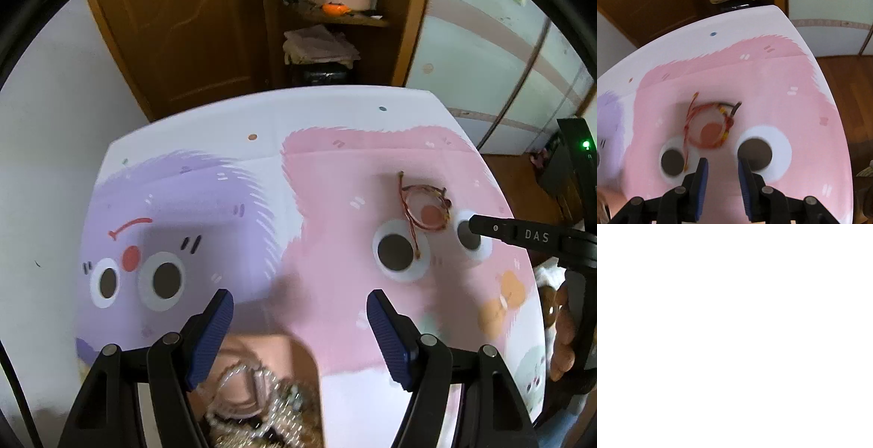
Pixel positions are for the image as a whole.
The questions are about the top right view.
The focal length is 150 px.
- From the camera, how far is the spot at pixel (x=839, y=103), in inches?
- 32.1 inches
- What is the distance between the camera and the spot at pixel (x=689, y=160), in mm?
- 180 millimetres
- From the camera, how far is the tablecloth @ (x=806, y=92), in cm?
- 18.2 centimetres
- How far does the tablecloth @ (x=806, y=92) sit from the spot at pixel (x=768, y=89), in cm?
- 5.5 centimetres
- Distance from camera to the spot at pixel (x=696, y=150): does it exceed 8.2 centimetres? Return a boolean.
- true
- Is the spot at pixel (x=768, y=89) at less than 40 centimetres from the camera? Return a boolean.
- true
